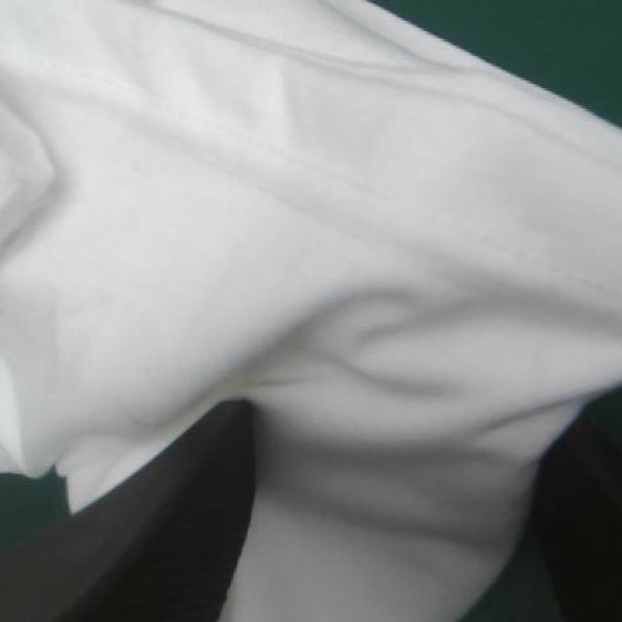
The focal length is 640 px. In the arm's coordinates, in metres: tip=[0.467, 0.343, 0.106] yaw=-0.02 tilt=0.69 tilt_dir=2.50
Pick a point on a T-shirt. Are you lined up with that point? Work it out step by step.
T-shirt: at (337, 232)
Spot straight below the gripper: (394, 449)
Offset right in the image ≈ -0.002 m
Offset up in the image ≈ 0.040 m
Image right, in the arm's axes = (cos(yaw), sin(yaw)) = (cos(-0.02), sin(-0.02)) = (1.000, -0.020)
Image up, in the arm's axes = (-sin(yaw), cos(yaw)) = (0.020, 1.000)
Move = offset right · image right + offset up · image up = -0.002 · (1.000, -0.020) + 0.040 · (0.020, 1.000) = (-0.001, 0.040) m
Target = tip + move = (0.467, 0.343) + (-0.001, 0.040) = (0.466, 0.383) m
Length of the move = √((-0.001)² + 0.040²) = 0.040 m
Lined up (within 0.02 m)? 0.040 ≥ 0.02, so no
